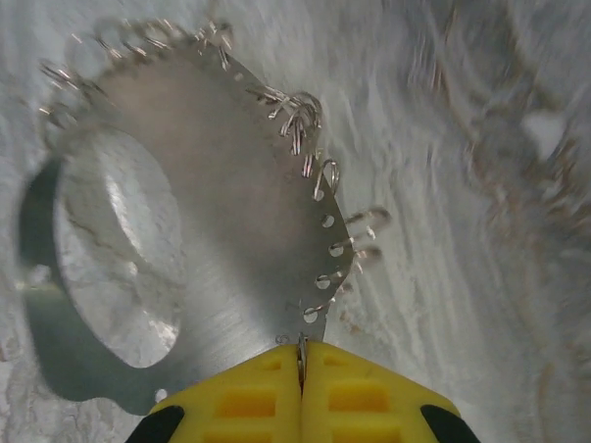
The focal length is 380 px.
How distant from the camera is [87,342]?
17.6 centimetres

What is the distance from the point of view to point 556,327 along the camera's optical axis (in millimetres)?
169

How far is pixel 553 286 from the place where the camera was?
17.0 cm

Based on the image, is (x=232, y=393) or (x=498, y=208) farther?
(x=498, y=208)

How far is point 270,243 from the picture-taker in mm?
170

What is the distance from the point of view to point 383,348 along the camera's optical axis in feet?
0.561

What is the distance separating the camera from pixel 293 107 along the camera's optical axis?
178mm

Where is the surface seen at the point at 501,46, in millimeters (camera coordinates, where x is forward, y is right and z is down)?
(180, 99, -84)

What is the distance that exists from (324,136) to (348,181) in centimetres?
2.4

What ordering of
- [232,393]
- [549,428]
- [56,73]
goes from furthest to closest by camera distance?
[56,73] → [549,428] → [232,393]

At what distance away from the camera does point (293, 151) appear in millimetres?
172

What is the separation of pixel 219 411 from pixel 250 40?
0.170 meters

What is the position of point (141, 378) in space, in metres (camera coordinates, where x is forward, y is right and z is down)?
(0.173, -0.070, 0.071)

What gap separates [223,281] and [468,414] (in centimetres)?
12.3

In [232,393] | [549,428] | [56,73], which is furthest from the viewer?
[56,73]

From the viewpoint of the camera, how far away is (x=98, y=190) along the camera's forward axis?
182mm

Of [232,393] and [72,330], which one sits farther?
[72,330]

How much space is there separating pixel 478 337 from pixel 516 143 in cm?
9.1

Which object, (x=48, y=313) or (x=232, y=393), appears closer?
(x=232, y=393)

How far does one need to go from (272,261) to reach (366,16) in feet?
0.415

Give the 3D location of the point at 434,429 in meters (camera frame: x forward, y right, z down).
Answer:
(0.056, 0.021, 0.031)

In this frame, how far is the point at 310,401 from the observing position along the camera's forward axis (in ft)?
0.214

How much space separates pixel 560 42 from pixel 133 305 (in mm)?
236
